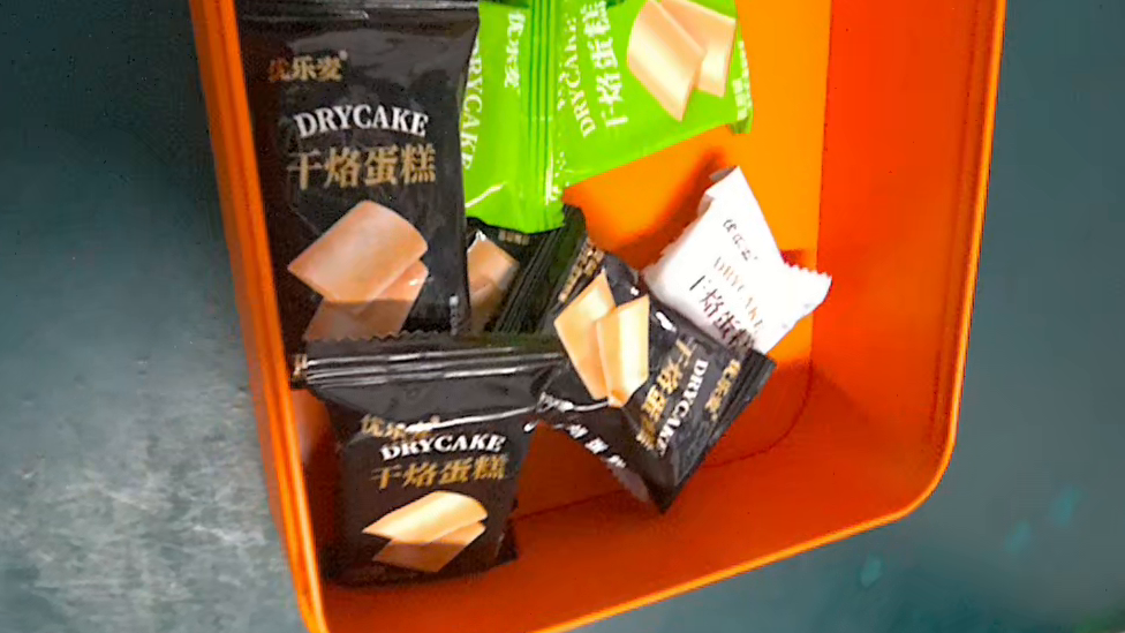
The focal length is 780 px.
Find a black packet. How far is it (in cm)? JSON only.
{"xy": [435, 402], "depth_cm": 17.1}
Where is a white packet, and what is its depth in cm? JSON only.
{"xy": [719, 278], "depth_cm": 22.0}
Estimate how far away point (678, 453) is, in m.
0.21
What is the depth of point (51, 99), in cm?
16.7
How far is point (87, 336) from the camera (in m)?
0.18
